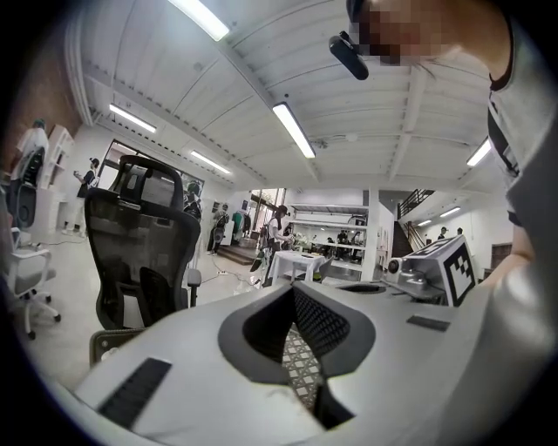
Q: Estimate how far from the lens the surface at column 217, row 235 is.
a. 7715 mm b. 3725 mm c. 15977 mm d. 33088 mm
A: b. 3725 mm
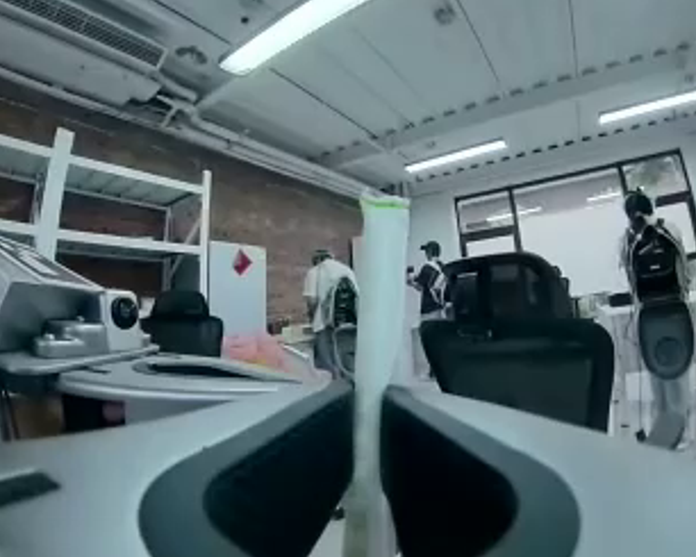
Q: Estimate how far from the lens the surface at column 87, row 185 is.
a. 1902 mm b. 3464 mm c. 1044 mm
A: a. 1902 mm
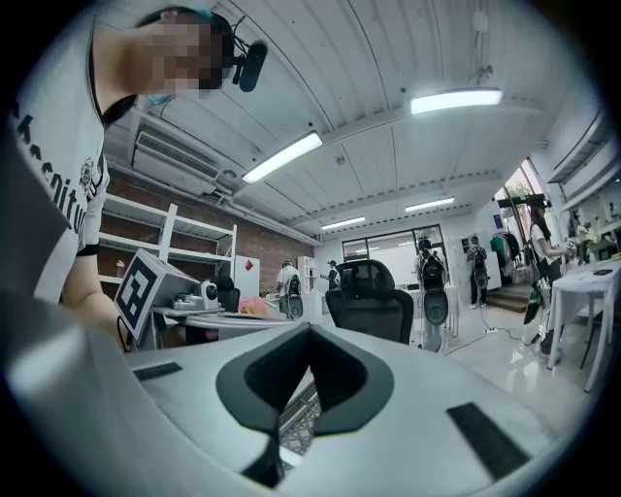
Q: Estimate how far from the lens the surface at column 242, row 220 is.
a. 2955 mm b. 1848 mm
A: a. 2955 mm
